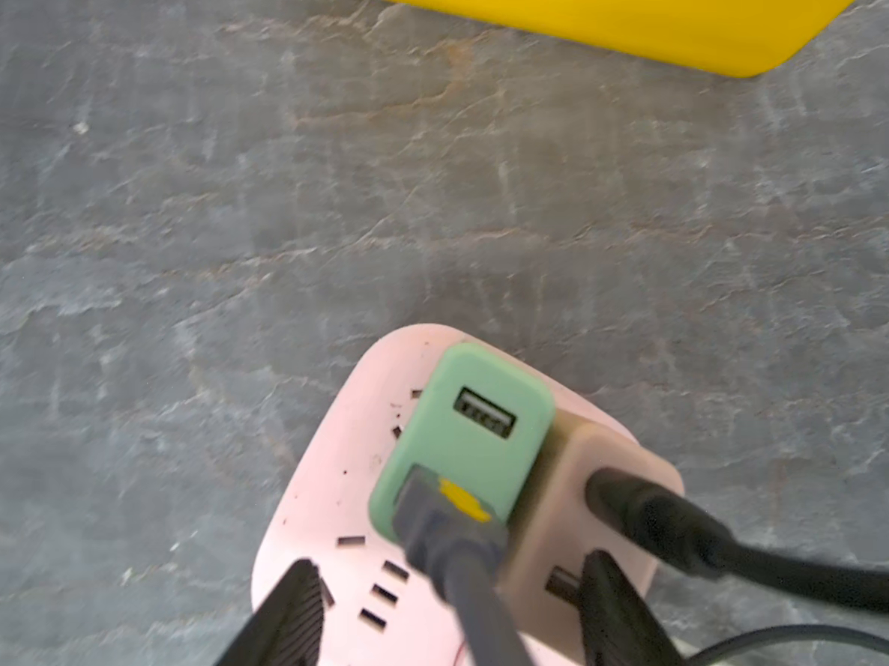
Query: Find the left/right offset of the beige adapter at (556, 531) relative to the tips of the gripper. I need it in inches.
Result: right by 0.8
